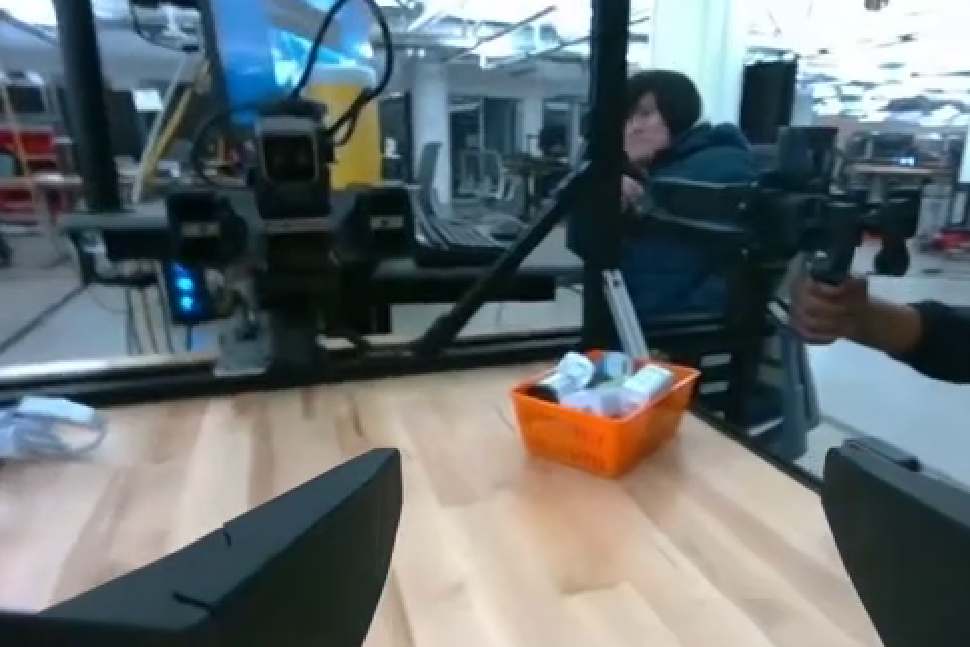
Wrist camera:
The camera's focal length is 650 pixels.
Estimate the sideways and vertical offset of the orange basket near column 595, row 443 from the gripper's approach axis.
1.8 cm to the right and 18.3 cm down.

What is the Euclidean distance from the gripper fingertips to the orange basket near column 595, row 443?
About 40.6 cm.

